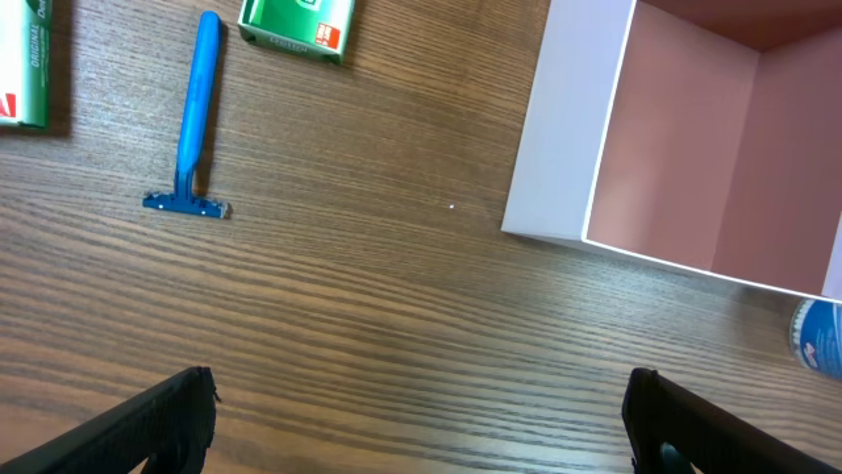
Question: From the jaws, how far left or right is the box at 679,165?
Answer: 20.0cm right.

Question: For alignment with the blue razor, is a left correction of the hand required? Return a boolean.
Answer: True

